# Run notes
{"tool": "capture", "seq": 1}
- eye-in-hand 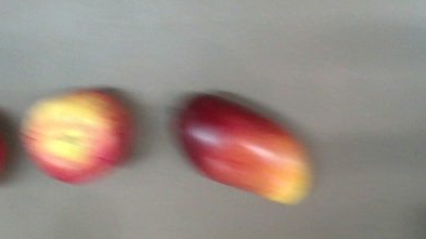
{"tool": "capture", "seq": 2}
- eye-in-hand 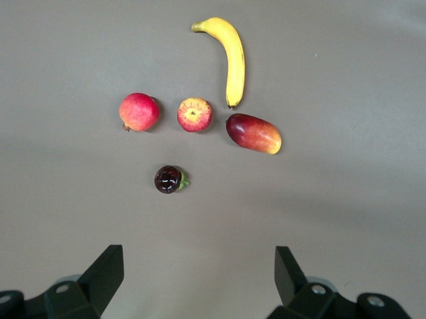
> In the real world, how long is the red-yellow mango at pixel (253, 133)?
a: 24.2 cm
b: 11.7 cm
b
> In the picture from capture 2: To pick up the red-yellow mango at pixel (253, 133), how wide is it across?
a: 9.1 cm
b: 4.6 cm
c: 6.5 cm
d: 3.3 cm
c
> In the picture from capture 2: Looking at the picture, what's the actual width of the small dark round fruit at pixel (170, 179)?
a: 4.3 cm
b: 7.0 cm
b
